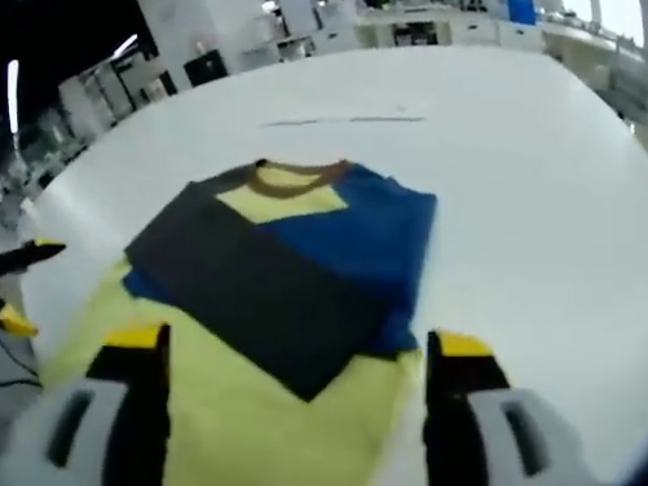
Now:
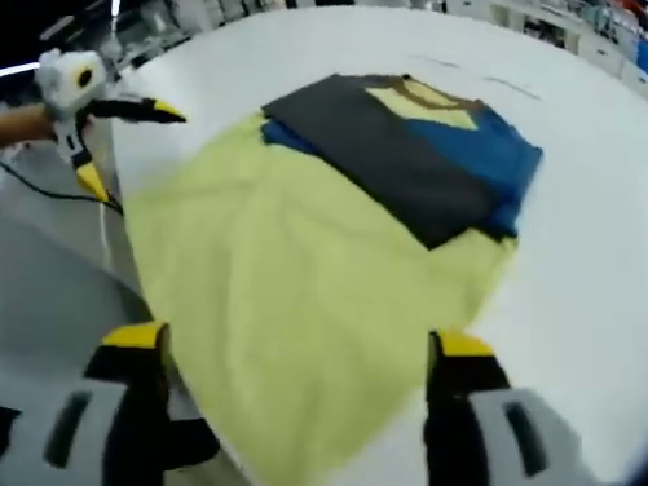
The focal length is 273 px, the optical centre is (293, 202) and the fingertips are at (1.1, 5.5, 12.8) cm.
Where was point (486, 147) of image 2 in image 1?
[361, 228]
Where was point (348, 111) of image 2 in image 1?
[200, 237]
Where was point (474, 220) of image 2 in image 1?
[357, 345]
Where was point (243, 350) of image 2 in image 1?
out of view
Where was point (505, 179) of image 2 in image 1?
[390, 265]
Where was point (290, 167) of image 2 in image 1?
[157, 323]
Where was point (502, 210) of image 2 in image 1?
[391, 319]
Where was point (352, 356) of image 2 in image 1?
out of view
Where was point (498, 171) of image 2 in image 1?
[380, 256]
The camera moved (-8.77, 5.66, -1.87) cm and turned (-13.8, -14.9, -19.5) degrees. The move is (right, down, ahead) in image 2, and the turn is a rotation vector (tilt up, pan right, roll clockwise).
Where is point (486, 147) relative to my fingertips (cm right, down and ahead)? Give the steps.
Match in image 1: (361, 228)
Lens distortion: too large to triangulate
Depth ≈ 22.9 cm
Right of the camera ≈ 20.2 cm
Down from the camera ≈ -5.7 cm
Offset = (right, down, depth) - fingertips = (20.2, -5.7, 22.9) - (1.1, 5.5, 12.8) = (19.1, -11.2, 10.1) cm
Is that point where the fingertips would close? no
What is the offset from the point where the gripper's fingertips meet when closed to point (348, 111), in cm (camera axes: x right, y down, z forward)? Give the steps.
Match in image 1: (200, 237)
Lens distortion: too large to triangulate
Depth ≈ 32.4 cm
Right of the camera ≈ 6.9 cm
Down from the camera ≈ -11.4 cm
Offset = (right, down, depth) - fingertips = (6.9, -11.4, 32.4) - (1.1, 5.5, 12.8) = (5.8, -16.9, 19.6) cm
Is that point where the fingertips would close? no
